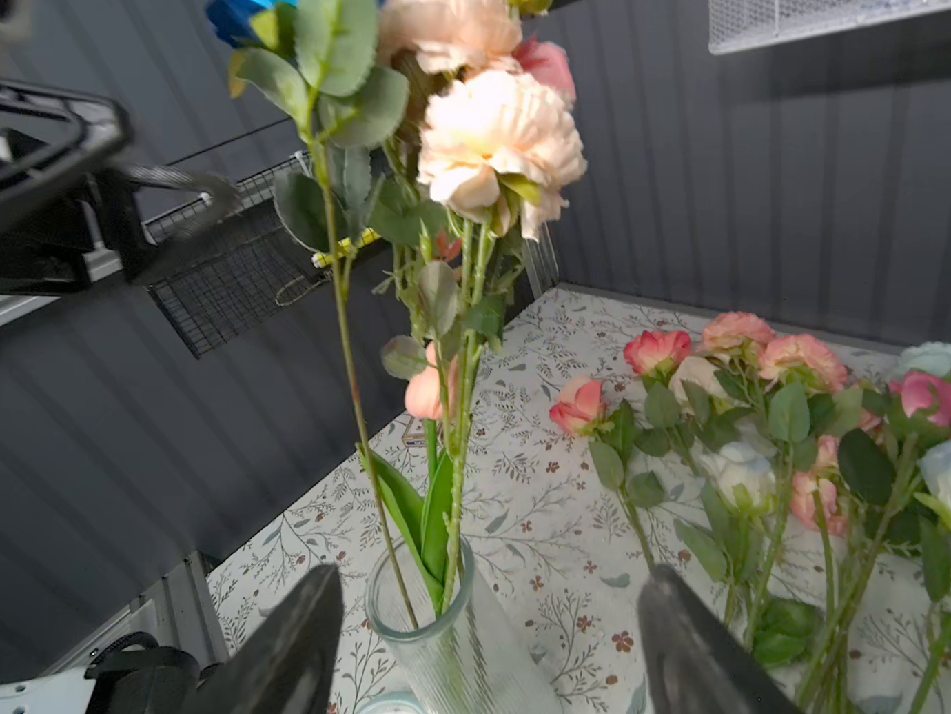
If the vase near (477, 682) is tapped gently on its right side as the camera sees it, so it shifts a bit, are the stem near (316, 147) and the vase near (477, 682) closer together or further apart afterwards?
Closer together

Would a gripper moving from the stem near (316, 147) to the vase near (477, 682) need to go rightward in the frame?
Yes

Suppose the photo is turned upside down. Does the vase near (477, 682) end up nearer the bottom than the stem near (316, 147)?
No

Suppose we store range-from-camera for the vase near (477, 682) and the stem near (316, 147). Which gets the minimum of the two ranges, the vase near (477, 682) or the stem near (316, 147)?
The stem

